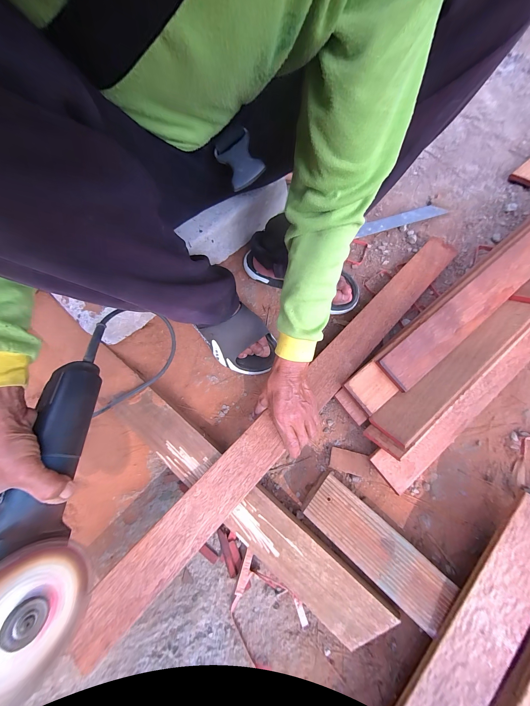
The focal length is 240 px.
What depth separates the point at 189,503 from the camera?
1.119ft

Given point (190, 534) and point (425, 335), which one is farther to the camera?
point (425, 335)

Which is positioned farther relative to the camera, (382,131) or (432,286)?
(432,286)

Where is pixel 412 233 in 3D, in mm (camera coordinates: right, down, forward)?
(347, -282, 571)

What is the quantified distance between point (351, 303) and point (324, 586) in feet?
1.50

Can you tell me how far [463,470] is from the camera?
15.81 inches

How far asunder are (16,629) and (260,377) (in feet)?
1.24

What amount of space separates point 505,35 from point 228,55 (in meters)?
0.26

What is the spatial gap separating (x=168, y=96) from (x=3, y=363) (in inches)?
11.15

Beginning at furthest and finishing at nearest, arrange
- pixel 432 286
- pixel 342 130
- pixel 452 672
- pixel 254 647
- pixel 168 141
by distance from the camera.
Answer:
1. pixel 432 286
2. pixel 254 647
3. pixel 452 672
4. pixel 168 141
5. pixel 342 130

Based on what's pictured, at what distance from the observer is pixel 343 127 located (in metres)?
0.19

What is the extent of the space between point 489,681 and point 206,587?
0.35 metres

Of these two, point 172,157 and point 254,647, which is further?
point 254,647

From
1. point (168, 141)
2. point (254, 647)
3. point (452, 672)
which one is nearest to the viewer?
point (168, 141)

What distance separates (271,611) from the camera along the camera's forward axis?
1.146 ft

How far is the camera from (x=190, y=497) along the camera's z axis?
13.54 inches

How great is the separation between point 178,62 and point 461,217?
0.70 meters

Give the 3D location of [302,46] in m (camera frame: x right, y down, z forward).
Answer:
(0.026, -0.217, 0.171)

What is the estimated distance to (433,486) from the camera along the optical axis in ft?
1.28

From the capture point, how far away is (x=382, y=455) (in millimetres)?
376

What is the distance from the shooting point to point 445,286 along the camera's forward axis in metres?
0.52

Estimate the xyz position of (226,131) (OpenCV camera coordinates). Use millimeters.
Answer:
(-43, -249, 272)

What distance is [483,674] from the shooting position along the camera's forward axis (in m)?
0.28
